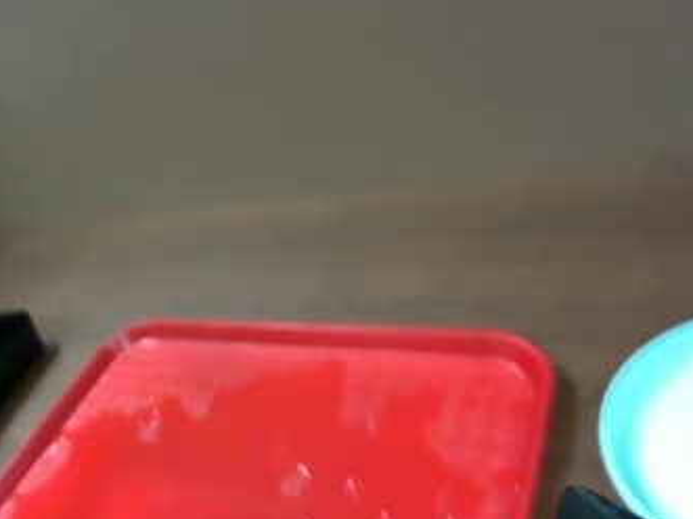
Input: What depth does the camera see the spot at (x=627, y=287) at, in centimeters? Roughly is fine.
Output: Approximately 53cm.
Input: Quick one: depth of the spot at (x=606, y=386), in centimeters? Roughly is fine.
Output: It's 46cm away.
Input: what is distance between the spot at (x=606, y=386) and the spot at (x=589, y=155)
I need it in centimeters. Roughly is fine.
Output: Roughly 27cm in a straight line.
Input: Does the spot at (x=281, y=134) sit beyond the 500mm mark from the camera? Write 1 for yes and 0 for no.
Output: 1
